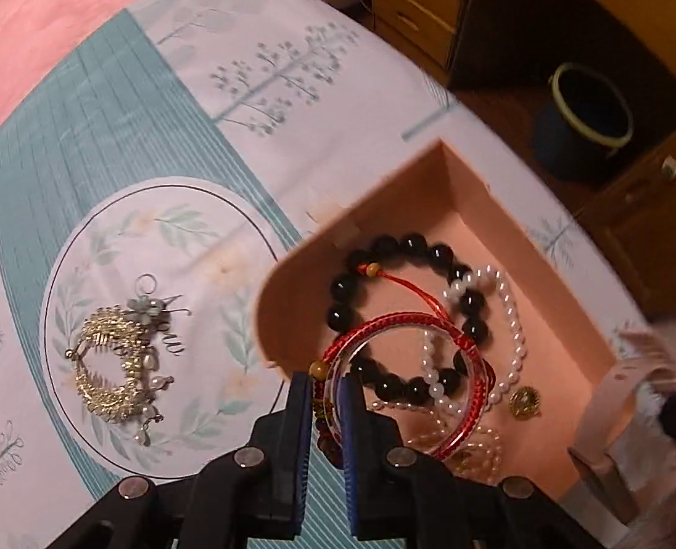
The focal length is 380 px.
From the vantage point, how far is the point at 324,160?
230 millimetres

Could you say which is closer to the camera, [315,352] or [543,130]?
[315,352]

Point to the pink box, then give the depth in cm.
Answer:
(541, 288), 18.1 cm

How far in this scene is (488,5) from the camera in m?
0.674

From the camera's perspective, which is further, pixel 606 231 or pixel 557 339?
pixel 606 231

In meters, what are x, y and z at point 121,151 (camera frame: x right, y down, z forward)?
(-0.165, -0.095, 0.246)

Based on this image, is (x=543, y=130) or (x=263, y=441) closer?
(x=263, y=441)

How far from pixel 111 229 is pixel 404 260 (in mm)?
199

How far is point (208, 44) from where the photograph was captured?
26.2 centimetres

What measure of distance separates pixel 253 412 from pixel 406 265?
120 mm

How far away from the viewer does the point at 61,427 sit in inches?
8.09

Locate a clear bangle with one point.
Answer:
(399,386)

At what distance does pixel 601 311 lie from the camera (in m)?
0.198

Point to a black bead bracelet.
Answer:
(414, 246)

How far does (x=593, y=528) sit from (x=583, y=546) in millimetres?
212

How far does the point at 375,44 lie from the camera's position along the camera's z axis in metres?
0.249

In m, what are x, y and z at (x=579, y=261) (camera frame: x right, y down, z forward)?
(0.153, -0.009, 0.206)

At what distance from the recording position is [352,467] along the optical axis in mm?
78

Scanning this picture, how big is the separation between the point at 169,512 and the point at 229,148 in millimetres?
225

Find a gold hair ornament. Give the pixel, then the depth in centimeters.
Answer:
(116,371), 21.1 centimeters

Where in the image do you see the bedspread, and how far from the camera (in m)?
(103, 127), 0.254 m

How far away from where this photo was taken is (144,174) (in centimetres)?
24.0
